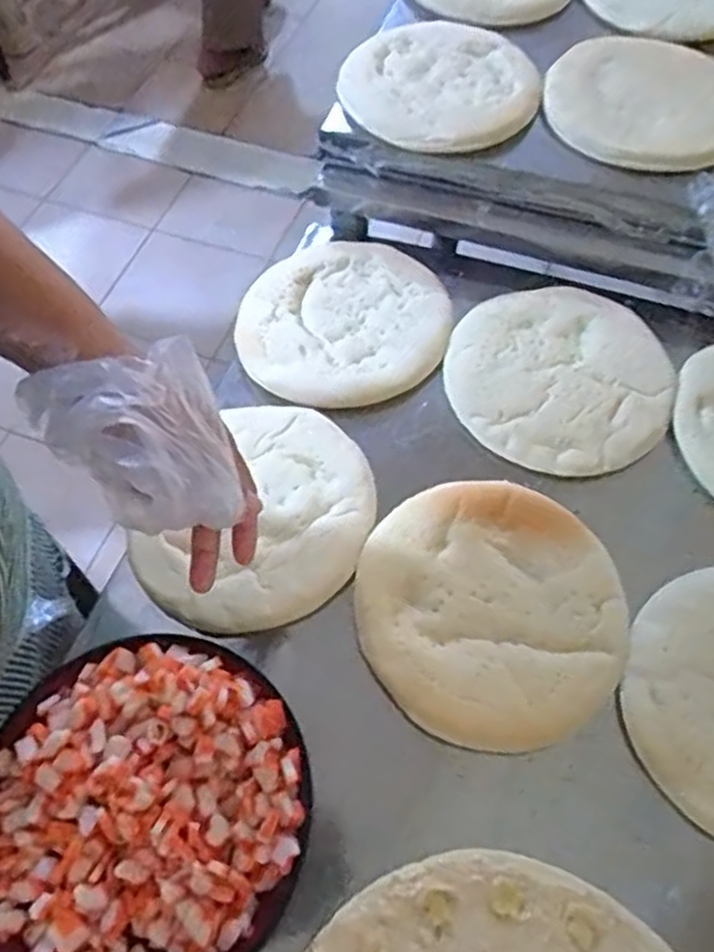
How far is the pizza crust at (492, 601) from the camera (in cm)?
56.2
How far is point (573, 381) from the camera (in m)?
0.661
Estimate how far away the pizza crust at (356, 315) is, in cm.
71.2
